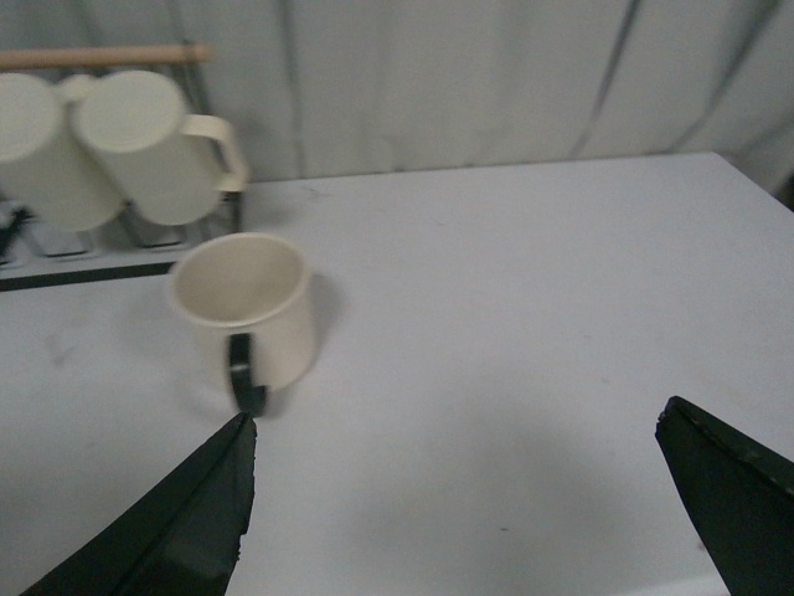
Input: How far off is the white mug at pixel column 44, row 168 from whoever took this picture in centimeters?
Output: 33.8 cm
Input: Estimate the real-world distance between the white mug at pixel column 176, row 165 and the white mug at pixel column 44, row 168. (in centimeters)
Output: 8.5 cm
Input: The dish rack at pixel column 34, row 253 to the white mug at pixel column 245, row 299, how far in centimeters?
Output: 23.0 cm
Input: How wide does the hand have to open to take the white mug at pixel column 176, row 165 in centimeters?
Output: 7.9 cm
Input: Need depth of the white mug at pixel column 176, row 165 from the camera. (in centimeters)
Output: 36.6 cm
